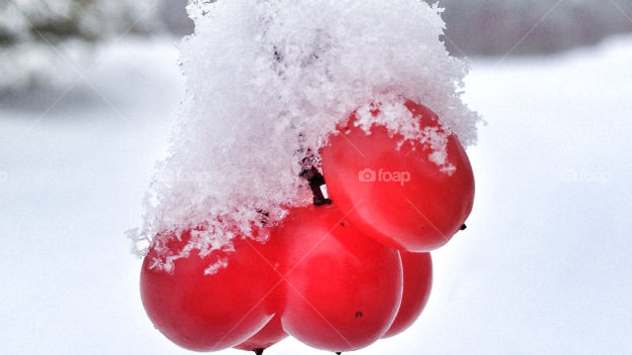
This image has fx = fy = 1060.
In this picture, how far from the camera is the cap of snow on berries (centimeters)? Return JSON.
=> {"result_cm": 6}
Estimate the distance from the camera to the cluster of red berry at <324, 250>. Give it in centimeters. Return JSON.
=> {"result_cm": 7}
The red berry at <398, 183> — depth (centimeters)? Return JSON.
=> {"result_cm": 6}
How far off is the cluster of red berry at <324, 250> from the red berry at <398, 183> (centimeters)? Return JSON.
=> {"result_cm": 1}
Estimate the distance from the camera to the snow-covered berry cluster at <307, 159>. Give it in centimeters. Return JSON.
=> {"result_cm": 7}
